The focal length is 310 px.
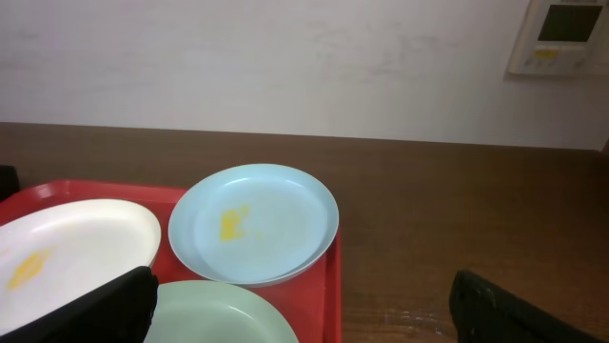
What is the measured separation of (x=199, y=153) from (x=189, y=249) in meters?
0.250

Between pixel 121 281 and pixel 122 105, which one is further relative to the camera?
pixel 122 105

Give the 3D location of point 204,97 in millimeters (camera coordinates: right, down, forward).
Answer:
(-188, -140, 595)

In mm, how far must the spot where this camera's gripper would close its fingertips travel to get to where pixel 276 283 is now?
211

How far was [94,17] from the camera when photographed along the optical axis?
1.770 ft

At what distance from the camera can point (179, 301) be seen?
0.863 feet

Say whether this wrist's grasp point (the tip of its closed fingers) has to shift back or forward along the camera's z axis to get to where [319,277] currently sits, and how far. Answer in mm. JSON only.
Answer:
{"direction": "forward", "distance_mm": 212}

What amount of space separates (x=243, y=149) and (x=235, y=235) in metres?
0.246

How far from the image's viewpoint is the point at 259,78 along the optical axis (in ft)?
1.877

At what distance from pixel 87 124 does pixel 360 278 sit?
0.634 metres

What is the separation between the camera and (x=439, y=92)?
22.25 inches

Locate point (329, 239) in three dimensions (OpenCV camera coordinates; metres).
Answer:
(0.029, 0.073, 0.325)

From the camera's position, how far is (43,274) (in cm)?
29.5

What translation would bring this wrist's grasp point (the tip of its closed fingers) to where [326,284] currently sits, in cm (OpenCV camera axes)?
(2.4, 7.5, 20.3)

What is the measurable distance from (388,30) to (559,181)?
371 millimetres

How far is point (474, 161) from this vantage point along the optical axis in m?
0.545

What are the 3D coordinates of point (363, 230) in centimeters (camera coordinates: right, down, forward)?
(7.6, 7.2, 37.5)

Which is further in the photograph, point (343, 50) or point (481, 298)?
point (343, 50)

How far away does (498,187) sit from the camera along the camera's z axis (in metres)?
0.470

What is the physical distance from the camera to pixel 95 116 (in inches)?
24.65

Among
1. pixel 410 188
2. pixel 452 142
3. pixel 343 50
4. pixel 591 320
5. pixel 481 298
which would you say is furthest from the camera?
pixel 452 142

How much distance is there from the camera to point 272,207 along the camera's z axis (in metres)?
0.383

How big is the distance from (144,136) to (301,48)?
343mm

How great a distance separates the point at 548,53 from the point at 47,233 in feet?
2.531

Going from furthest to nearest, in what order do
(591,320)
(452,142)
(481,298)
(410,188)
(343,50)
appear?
(452,142) → (343,50) → (410,188) → (591,320) → (481,298)

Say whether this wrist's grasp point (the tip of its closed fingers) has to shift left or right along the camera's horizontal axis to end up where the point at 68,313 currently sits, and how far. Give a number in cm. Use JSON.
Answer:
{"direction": "left", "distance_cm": 4.8}

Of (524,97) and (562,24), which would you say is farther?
(524,97)
